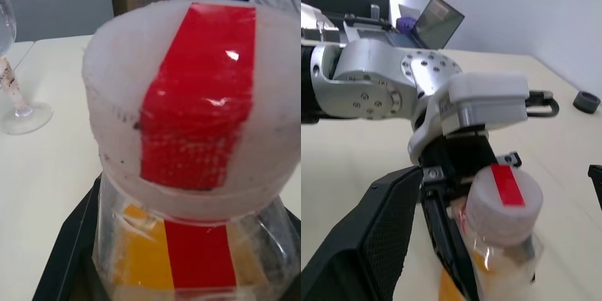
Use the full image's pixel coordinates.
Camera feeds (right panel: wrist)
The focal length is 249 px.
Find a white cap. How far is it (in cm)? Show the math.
Location: (503, 199)
Endpoints: (490, 241), (515, 168)
Size in pixels = √((515 - 490)² + (241 - 168)²) = 77 px
True size ≈ 4.1 cm
Distance = focal length × true size / size in pixels = 249 × 4.1 / 77 = 13.3 cm
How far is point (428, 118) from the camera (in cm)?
16.6
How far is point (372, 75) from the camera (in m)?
0.198
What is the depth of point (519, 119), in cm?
13.3
